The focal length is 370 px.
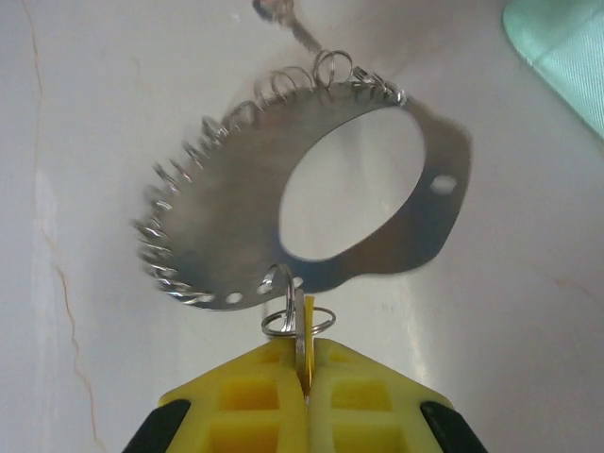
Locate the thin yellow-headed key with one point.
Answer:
[306,326]

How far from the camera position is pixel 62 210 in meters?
0.182

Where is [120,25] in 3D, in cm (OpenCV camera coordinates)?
(-10.4, -11.6, 21.1)

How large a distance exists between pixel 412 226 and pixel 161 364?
0.155 m

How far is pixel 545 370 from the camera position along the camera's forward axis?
21.7 cm

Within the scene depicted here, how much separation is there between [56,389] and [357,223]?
167 mm

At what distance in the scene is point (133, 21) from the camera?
0.214 metres

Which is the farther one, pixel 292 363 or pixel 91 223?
pixel 91 223

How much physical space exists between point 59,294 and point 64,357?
2.8 centimetres

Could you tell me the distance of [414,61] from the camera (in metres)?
0.251

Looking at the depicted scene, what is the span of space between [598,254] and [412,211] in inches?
5.37

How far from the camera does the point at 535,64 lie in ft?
0.868

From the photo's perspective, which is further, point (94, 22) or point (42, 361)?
point (94, 22)

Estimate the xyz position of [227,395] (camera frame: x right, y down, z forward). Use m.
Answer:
(-0.014, 0.032, 0.070)

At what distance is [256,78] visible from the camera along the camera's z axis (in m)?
0.222

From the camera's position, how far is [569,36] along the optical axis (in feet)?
0.784

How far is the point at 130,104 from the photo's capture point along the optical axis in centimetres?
20.2

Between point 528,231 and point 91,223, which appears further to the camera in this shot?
point 528,231
